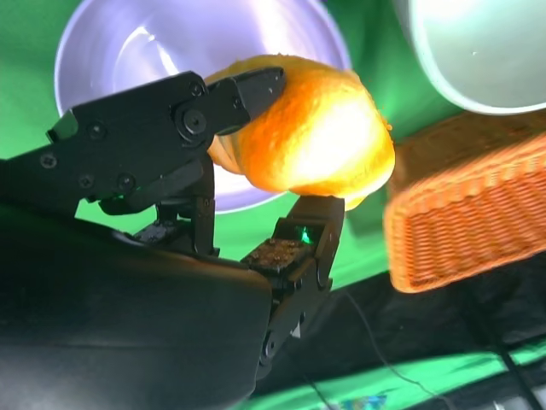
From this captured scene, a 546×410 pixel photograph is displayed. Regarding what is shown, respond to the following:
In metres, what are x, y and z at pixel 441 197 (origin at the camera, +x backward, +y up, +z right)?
(-0.377, 0.008, 0.186)

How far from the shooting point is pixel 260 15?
20.6 cm

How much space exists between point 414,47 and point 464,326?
0.757 meters

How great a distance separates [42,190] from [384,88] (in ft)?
0.852

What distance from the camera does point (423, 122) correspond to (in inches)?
11.91

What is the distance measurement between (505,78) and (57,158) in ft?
0.858

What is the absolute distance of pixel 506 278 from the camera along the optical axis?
29.61 inches

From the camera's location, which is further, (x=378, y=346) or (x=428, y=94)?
(x=378, y=346)

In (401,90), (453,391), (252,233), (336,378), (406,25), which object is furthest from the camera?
(453,391)

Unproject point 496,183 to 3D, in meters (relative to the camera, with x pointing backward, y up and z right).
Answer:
(-0.382, 0.025, 0.254)

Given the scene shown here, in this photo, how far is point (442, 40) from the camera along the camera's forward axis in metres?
0.233

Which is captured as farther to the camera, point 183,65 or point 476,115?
point 476,115

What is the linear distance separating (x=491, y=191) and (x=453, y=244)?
0.260 feet

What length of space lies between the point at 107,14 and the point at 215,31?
0.061 metres

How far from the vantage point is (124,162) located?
0.236ft

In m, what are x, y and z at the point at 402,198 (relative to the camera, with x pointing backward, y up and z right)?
(-0.263, 0.005, 0.099)

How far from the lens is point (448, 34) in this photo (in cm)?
23.3

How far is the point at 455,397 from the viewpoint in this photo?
2.911 feet

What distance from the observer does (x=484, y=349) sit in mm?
689

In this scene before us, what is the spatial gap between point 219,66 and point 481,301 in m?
0.791

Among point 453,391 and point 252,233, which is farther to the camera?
point 453,391

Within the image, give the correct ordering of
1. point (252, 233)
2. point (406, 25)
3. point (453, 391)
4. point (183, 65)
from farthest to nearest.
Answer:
point (453, 391)
point (252, 233)
point (183, 65)
point (406, 25)

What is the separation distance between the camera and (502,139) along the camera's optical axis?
24.6 centimetres
